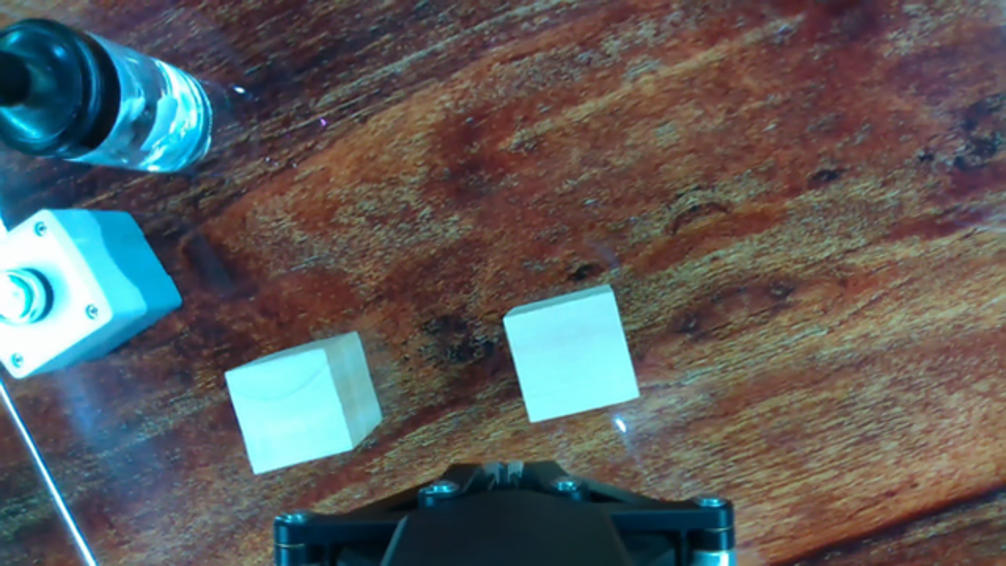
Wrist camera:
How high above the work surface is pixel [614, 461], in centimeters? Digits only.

0.0

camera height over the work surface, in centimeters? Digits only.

42.7

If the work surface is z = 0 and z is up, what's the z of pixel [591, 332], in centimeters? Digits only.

5.9

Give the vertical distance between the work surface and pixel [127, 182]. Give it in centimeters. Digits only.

0.0

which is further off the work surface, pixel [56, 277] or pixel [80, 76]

pixel [80, 76]

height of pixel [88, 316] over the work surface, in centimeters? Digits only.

7.2

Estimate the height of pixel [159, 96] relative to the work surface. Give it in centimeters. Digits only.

5.7

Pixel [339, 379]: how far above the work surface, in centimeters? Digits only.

5.1

